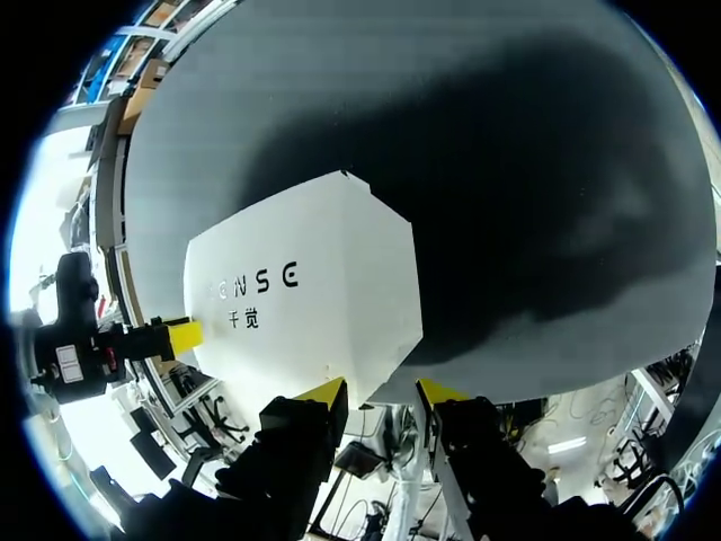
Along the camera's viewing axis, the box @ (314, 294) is 13 cm out.
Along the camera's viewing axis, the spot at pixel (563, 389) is 16 cm out.
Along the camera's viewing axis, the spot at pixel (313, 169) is 17 cm out.
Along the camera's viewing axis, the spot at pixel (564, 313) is 15 cm out.
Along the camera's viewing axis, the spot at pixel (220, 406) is 194 cm out.
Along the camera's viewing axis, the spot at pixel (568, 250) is 13 cm out.
